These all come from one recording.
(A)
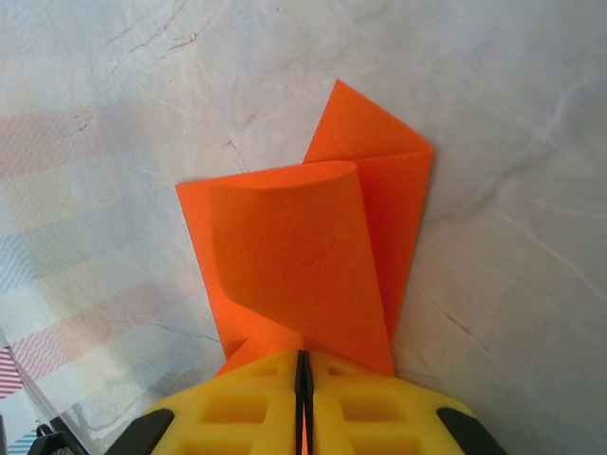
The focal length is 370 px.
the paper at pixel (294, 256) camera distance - 8.3 cm
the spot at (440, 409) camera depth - 6.3 cm
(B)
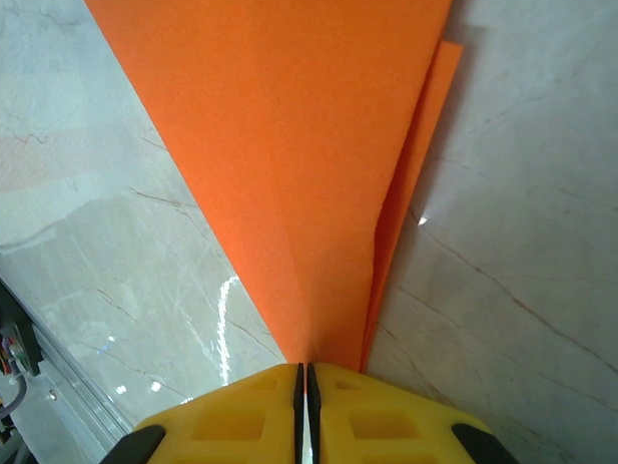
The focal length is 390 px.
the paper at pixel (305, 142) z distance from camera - 6.8 cm
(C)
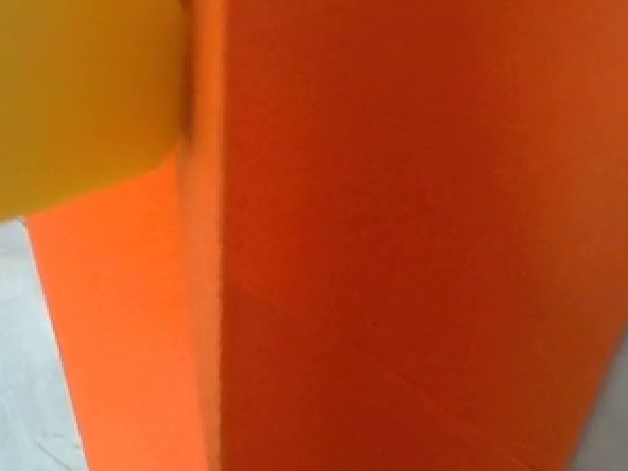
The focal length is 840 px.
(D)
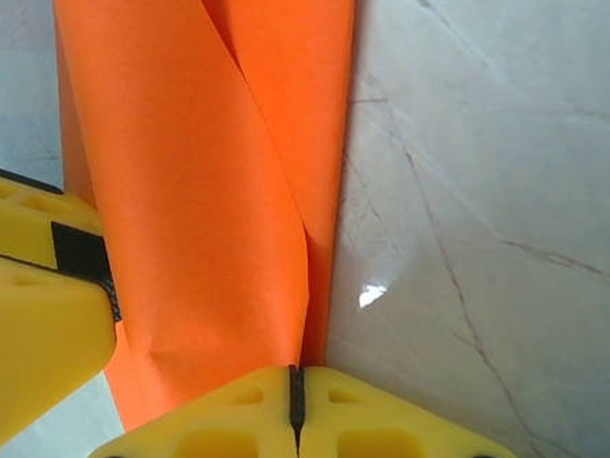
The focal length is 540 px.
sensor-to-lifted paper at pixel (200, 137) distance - 9.1 cm
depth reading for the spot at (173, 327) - 10.4 cm
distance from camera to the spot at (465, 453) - 6.6 cm
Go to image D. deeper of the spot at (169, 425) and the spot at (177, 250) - The spot at (177, 250)
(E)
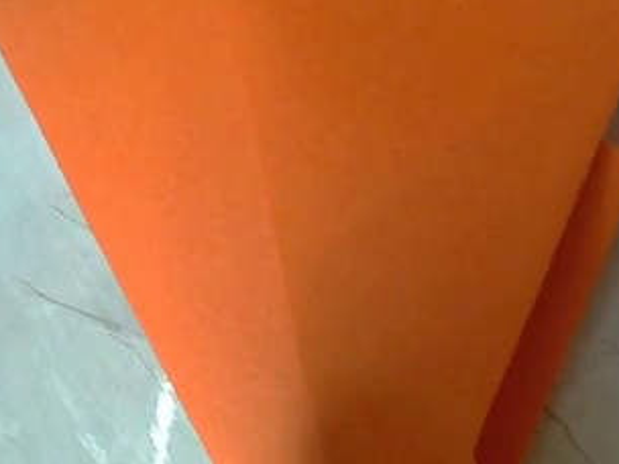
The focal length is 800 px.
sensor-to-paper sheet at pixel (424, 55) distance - 6.7 cm
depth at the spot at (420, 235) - 7.4 cm
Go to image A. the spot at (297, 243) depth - 8.1 cm
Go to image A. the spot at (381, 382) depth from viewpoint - 7.2 cm
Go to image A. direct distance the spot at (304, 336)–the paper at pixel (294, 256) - 2.0 cm
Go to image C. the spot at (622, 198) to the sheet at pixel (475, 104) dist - 1.6 cm
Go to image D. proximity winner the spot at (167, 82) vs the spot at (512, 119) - The spot at (512, 119)
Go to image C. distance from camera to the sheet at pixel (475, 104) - 8.5 cm
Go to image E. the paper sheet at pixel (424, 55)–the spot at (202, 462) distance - 7.1 cm
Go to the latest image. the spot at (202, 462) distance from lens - 11.4 cm
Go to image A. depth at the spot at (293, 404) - 6.6 cm
